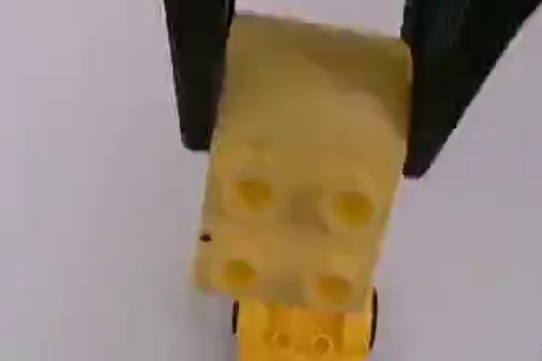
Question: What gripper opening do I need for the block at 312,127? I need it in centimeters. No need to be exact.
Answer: My estimate is 3cm.

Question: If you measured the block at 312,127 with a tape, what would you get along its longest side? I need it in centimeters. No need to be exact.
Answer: I'd say 5cm.

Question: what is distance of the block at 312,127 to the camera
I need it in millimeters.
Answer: Estimated at 99mm.

